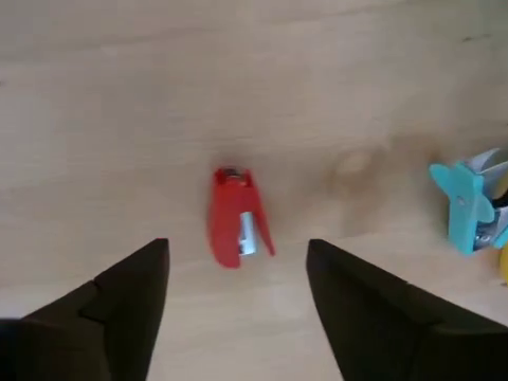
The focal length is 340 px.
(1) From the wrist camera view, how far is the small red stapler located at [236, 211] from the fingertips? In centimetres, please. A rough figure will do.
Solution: 3
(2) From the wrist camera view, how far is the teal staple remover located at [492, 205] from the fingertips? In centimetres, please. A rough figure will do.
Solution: 12
